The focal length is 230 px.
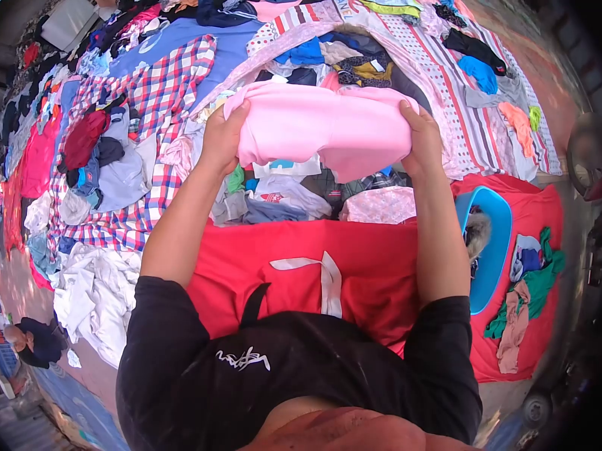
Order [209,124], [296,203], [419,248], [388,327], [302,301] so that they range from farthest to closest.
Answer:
[296,203]
[302,301]
[388,327]
[419,248]
[209,124]

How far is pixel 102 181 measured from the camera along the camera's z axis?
88.4 cm

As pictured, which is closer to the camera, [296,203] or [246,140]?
[246,140]

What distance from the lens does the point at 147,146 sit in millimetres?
922

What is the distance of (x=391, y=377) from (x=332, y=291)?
0.986 feet

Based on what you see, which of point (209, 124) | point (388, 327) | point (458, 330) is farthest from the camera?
point (388, 327)

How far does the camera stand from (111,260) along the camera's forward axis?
923 millimetres

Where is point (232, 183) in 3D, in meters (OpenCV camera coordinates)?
(-0.265, -0.165, 0.861)

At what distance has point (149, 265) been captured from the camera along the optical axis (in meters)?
0.326

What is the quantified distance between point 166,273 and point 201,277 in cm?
9.7

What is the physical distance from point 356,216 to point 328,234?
0.416 feet

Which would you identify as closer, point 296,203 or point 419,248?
point 419,248

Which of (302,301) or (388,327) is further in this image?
(302,301)

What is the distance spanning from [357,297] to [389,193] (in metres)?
0.363

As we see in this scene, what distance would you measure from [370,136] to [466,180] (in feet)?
2.503

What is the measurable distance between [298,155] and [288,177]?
1.365 feet

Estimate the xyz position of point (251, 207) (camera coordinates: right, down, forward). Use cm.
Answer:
(-17.3, -6.3, 79.6)

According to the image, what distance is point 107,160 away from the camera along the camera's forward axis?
836mm

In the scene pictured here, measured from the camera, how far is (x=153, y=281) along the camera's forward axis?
326 millimetres

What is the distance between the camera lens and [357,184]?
707mm

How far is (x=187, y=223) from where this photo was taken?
0.335 meters

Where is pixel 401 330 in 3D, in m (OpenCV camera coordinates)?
(0.221, 0.226, 0.428)

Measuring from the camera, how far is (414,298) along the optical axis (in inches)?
15.61
